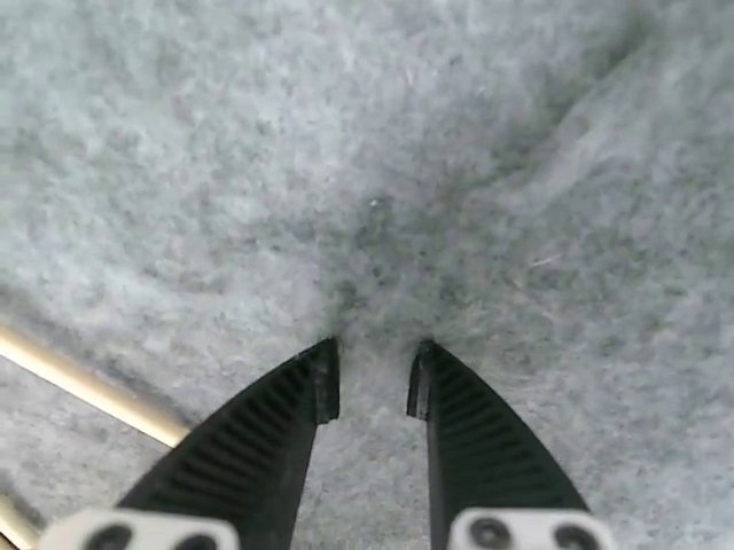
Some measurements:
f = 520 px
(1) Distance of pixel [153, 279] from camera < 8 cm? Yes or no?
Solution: No
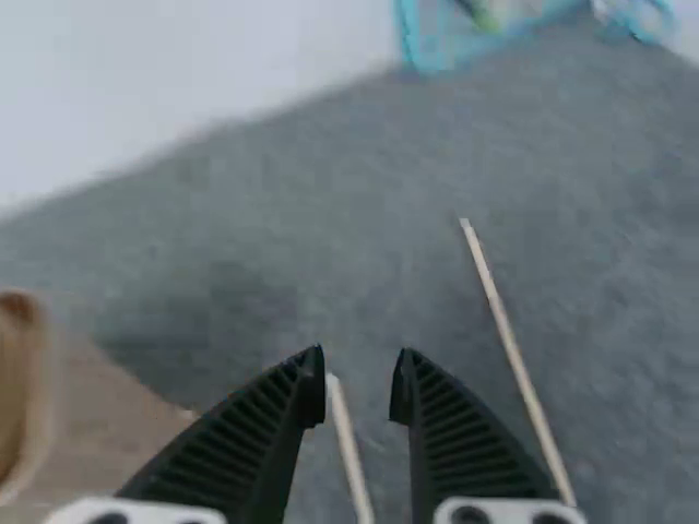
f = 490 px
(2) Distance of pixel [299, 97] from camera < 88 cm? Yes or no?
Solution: Yes
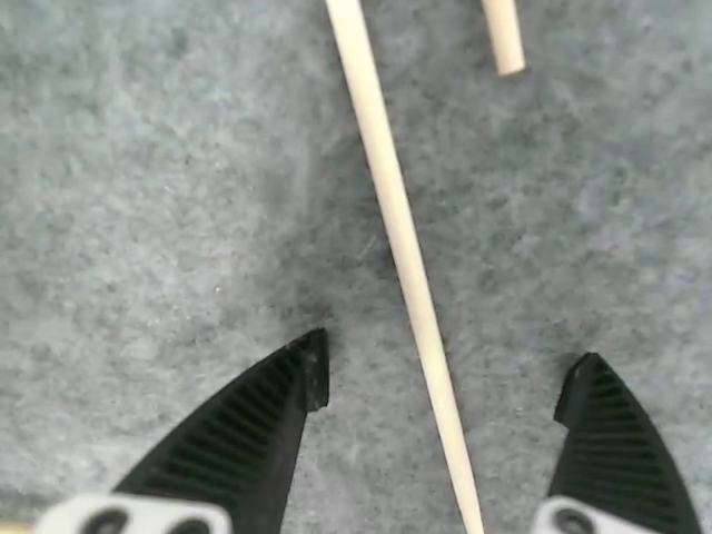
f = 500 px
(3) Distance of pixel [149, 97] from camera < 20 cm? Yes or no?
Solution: Yes
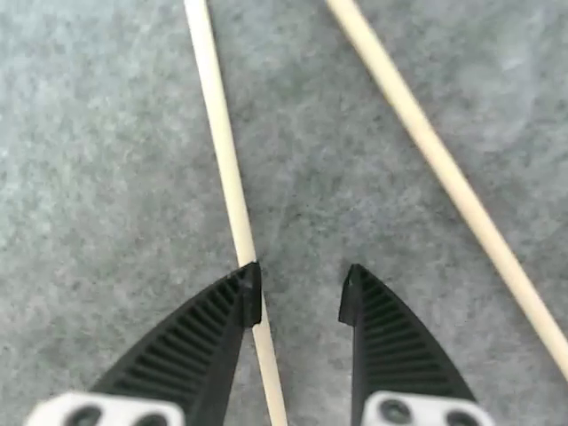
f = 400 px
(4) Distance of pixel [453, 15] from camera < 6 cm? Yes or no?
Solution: No
